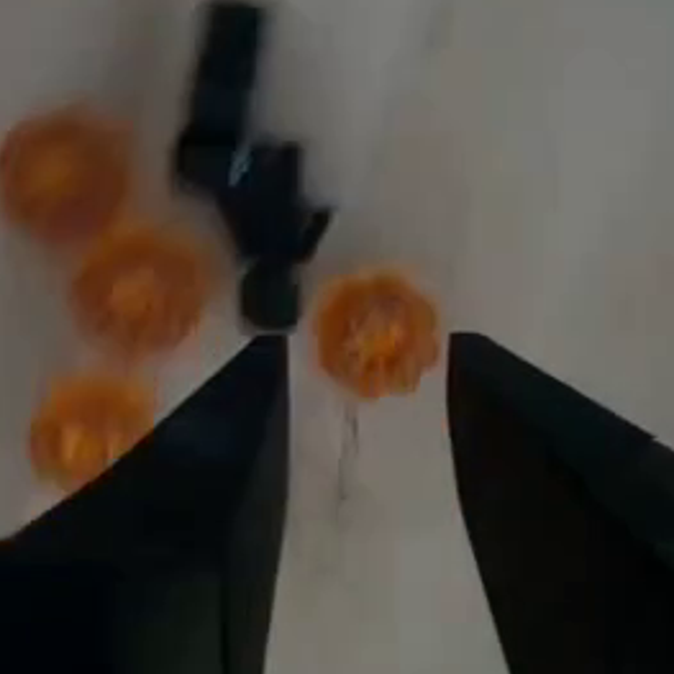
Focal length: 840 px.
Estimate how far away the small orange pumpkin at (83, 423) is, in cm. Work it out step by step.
Actual size ≈ 2.5 cm
Edges: (38, 470), (130, 377)
Size in the image = sqrt((130 - 38)^2 + (470 - 377)^2) = 131 px
Distance from the camera = focal length * actual size / size in the image = 840 * 2.5 / 131 = 16.0 cm
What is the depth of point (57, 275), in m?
0.149
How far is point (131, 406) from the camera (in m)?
0.153
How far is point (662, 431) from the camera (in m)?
0.163
